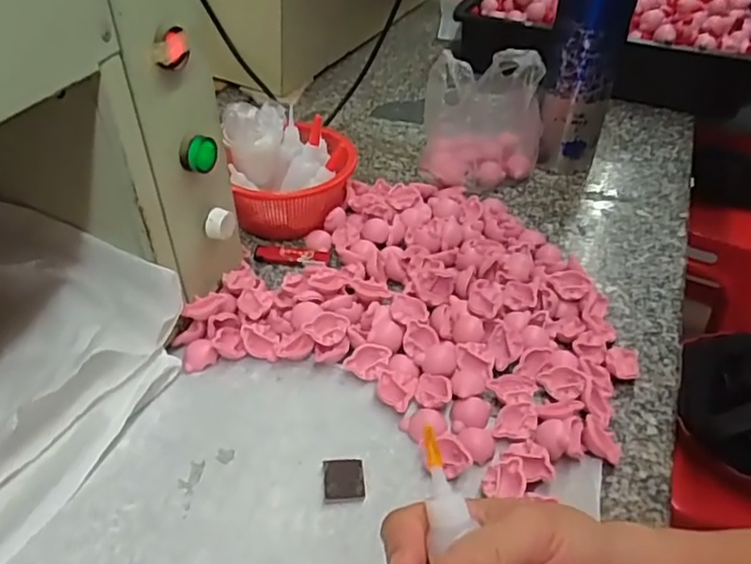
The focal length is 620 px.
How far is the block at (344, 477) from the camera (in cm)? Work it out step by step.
Edges: (344, 459), (344, 500)
True size across the view ≈ 2.9 cm
Apparent size = 500 - 459 = 41 px
Distance from the camera = focal length × true size / apparent size = 620 × 2.9 / 41 = 43.9 cm
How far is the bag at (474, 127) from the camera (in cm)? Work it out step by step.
Edges: (495, 53), (495, 187)
True size across the view ≈ 15.5 cm
Apparent size = 187 - 53 = 134 px
Distance from the camera = focal length × true size / apparent size = 620 × 15.5 / 134 = 71.7 cm
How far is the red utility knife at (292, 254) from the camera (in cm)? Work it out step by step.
Edges: (254, 253), (330, 258)
True size across the view ≈ 7.5 cm
Apparent size = √((330 - 254)² + (258 - 253)²) = 76 px
Distance from the camera = focal length × true size / apparent size = 620 × 7.5 / 76 = 61.2 cm
